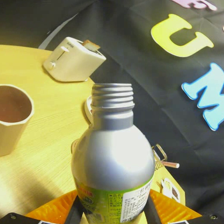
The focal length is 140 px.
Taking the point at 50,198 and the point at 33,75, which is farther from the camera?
the point at 33,75

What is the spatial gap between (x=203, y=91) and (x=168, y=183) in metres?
0.56

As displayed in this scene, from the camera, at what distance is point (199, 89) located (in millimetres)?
655

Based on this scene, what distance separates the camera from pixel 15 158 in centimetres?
20.4

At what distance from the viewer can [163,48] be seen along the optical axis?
0.69 m

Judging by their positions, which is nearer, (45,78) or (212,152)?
(45,78)

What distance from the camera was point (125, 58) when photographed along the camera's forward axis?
0.77m

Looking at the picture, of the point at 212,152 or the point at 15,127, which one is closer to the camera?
the point at 15,127

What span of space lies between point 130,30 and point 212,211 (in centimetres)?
130.5

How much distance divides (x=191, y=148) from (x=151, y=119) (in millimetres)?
299

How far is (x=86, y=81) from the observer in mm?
715

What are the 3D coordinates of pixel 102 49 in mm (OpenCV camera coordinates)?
(-62, -456, 809)

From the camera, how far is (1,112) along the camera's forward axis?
0.21 m

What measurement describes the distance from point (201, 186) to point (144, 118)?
0.64 meters

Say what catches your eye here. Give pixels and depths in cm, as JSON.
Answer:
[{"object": "cup", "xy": [5, 118], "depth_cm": 21.9}, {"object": "toaster", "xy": [72, 60], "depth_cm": 45.5}, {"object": "bottle", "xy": [112, 163], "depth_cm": 7.7}]

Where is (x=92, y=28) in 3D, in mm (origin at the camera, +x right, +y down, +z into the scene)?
(-131, -663, 811)

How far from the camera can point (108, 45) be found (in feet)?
2.60

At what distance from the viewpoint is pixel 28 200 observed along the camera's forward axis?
0.16 metres
